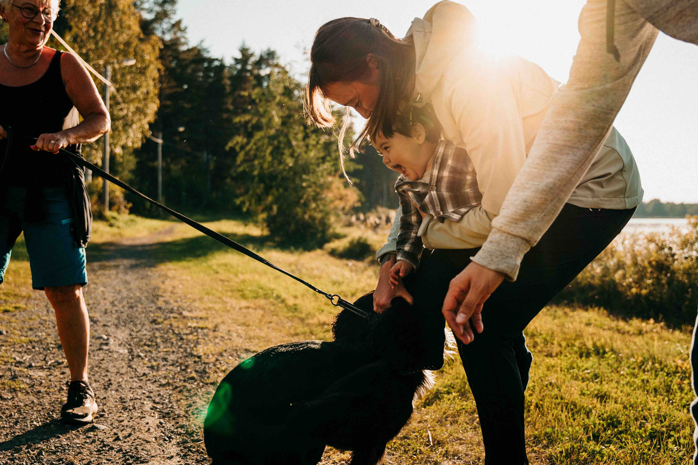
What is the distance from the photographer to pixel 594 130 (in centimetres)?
107

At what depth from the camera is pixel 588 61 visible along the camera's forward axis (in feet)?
3.53

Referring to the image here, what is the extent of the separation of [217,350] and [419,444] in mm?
1961

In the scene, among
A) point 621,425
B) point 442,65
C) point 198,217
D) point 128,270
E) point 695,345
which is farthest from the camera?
point 198,217

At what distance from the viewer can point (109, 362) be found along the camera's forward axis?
11.6 feet

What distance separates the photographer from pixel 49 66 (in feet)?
8.24

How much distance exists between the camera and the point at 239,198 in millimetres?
15658

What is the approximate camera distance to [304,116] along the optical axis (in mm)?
2179

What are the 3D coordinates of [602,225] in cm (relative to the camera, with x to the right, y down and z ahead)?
(75, -2, 146)

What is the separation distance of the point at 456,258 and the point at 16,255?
8587mm

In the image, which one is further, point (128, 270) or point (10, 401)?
point (128, 270)

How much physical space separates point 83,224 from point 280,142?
40.5ft

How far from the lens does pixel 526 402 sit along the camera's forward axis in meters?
2.85

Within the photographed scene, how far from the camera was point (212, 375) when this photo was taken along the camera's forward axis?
11.0 feet

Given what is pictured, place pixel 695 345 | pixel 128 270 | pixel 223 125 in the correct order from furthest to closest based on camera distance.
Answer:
1. pixel 223 125
2. pixel 128 270
3. pixel 695 345

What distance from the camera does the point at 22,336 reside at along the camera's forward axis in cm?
396

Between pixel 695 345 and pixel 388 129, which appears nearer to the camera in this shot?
pixel 695 345

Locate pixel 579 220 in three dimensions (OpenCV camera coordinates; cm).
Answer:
(67, -3, 145)

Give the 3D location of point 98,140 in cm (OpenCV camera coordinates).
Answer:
(-868, -321, 1746)

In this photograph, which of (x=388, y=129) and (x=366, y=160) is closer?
(x=388, y=129)

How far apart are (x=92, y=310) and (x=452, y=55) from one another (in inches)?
192

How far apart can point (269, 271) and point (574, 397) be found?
5898 millimetres

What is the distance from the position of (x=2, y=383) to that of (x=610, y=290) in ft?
21.2
